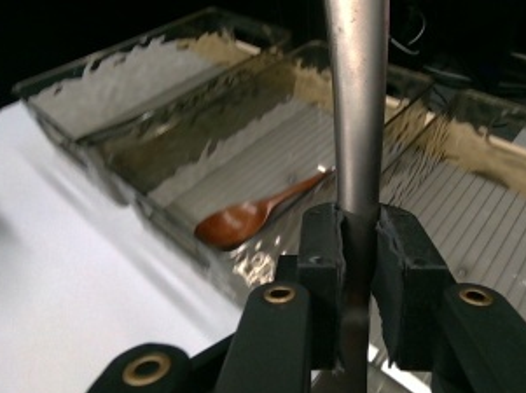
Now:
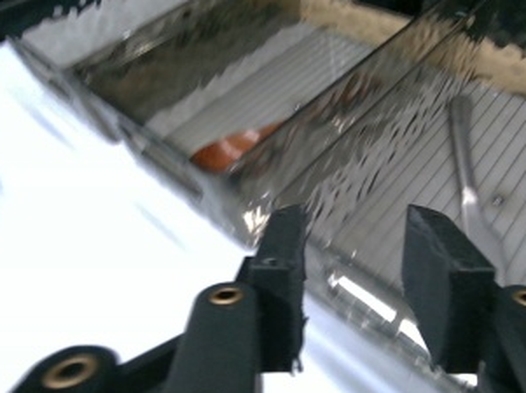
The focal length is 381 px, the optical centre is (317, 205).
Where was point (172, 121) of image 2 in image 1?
[177, 188]
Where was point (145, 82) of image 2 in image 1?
[156, 155]
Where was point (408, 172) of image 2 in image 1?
hidden
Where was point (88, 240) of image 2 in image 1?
[99, 300]
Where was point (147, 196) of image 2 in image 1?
[154, 259]
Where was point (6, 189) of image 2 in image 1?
[19, 248]
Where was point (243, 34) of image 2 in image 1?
[243, 110]
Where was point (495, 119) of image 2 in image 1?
[461, 197]
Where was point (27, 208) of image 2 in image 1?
[39, 268]
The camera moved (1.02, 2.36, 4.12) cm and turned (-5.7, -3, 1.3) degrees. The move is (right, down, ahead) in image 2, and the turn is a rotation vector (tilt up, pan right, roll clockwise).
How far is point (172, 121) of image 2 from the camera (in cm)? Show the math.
Same point in image 1: (177, 188)
Lens distortion: small
Without the rotation = (177, 188) rotated by (5.7, 3, -1.3) degrees = (197, 153)
Parallax in y = 153 − 121 = 32 px
Pixels from centre = 153 − 205 = -52 px
Depth = (focal length × move down − pixels from centre × move ahead) / parallax = (381 × 2.36 − (-52) × 4.12) / 32 = (899.16 − (-214.24)) / 32 = 1113.4 / 32 = 34.8 cm
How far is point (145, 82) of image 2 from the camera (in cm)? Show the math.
Same point in image 1: (156, 155)
Lens distortion: small
Without the rotation = (156, 155) rotated by (5.7, 3, -1.3) degrees = (175, 121)
Parallax in y = 121 − 82 = 39 px
Pixels from centre = 121 − 205 = -84 px
Depth = (focal length × move down − pixels from centre × move ahead) / parallax = (381 × 2.36 − (-84) × 4.12) / 39 = (899.16 − (-346.08)) / 39 = 1245.24 / 39 = 31.9 cm
